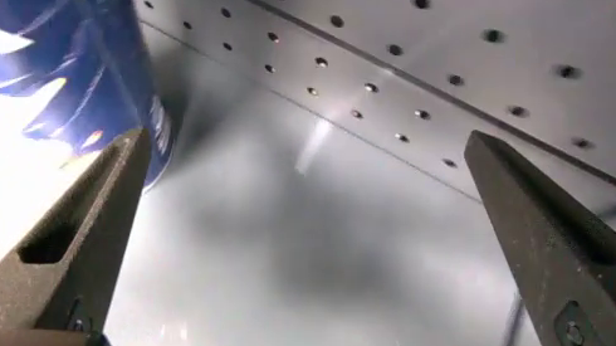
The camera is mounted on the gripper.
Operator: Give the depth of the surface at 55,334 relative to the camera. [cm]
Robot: About 6.0 cm
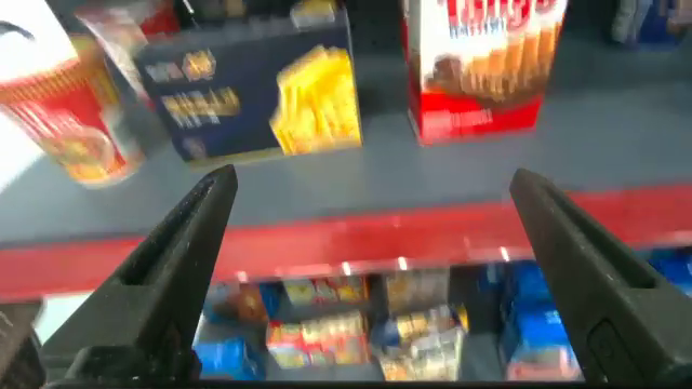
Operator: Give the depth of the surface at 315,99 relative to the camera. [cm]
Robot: About 28.3 cm
